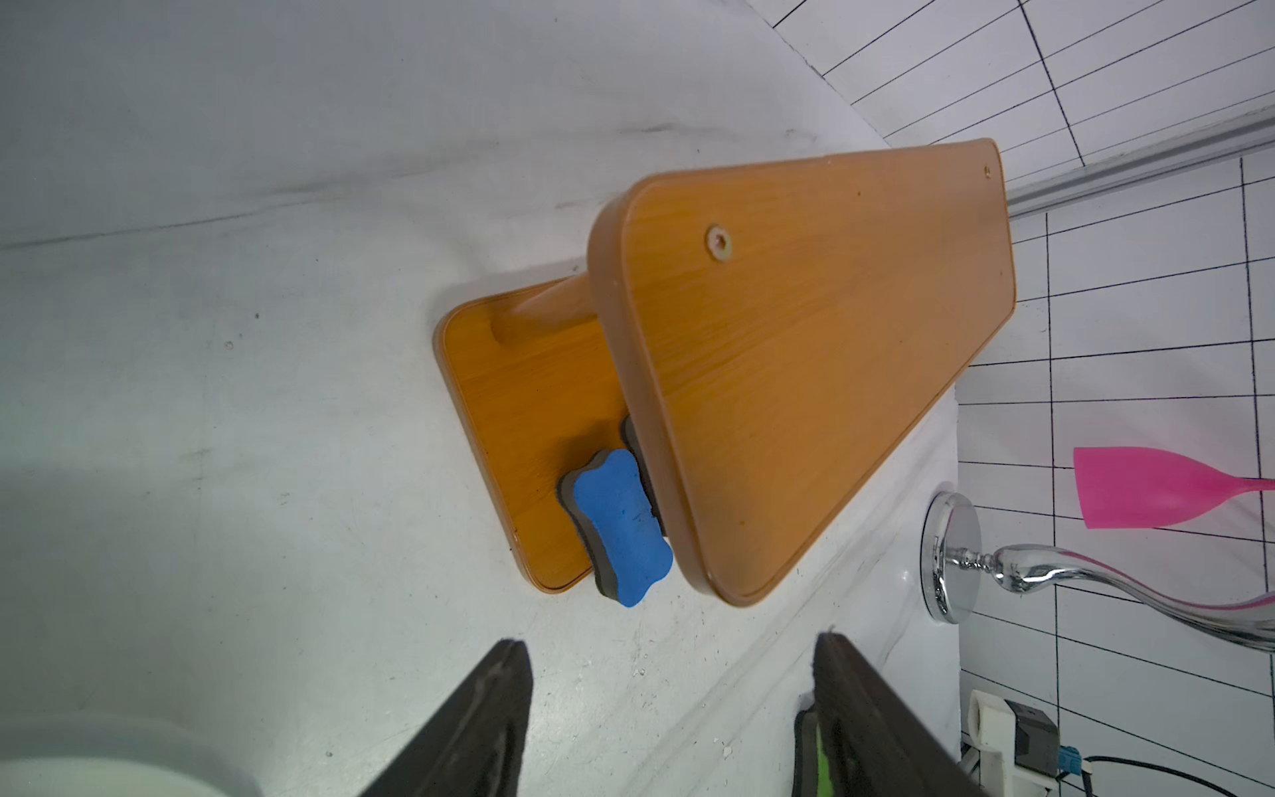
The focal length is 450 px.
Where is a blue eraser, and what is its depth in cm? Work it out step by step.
Location: (599, 491)
Opposite edges: (589, 461), (646, 592)
Size in pixels = √((646 − 589)² + (592 − 461)²) = 143 px
Actual size ≈ 6.9 cm
Depth = focal length × actual size ÷ size in pixels = 450 × 6.9 ÷ 143 = 21.7 cm
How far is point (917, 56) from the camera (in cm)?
42.0
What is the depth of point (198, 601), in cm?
14.7
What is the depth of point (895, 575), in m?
0.48
